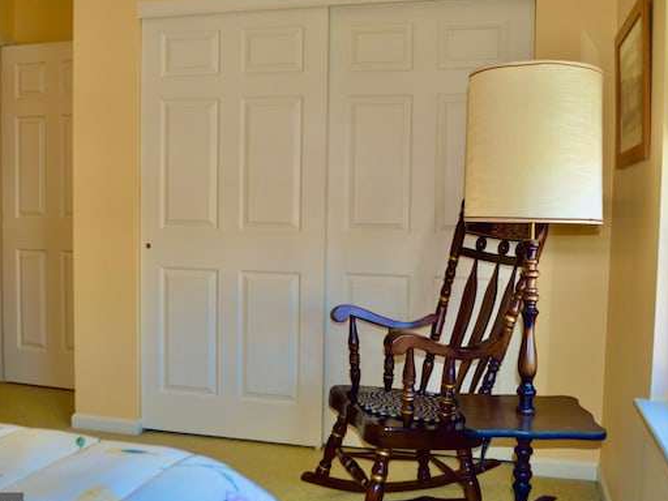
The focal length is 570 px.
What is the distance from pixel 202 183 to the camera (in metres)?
2.70

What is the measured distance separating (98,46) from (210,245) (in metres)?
1.10

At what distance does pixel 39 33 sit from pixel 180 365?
228 cm

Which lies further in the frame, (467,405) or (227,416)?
(227,416)

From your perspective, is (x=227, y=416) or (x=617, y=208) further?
(x=227, y=416)

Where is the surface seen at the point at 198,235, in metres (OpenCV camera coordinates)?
(-0.63, -0.07, 2.72)

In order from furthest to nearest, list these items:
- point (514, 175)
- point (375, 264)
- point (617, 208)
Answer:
1. point (375, 264)
2. point (617, 208)
3. point (514, 175)

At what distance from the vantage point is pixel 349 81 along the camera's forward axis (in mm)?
2509

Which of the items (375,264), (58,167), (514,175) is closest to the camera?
(514,175)

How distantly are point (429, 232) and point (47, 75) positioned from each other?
2520 mm

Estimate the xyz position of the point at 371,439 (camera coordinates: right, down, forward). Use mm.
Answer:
(110, 555, 1694)

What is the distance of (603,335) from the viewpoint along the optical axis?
7.48ft

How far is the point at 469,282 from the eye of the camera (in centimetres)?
219

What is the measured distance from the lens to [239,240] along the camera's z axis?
8.73 feet

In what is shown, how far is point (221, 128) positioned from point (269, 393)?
48.9 inches

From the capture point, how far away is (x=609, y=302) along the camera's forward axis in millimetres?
2223

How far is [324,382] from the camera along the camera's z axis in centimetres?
260

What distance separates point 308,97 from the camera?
2.53m

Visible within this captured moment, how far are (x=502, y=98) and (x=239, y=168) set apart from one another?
1.47 metres

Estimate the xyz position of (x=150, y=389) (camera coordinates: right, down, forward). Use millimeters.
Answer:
(-885, 671, 2812)

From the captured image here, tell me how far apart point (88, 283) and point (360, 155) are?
1.48 meters

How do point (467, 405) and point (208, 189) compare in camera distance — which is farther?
point (208, 189)

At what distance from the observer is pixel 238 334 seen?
2.70 meters
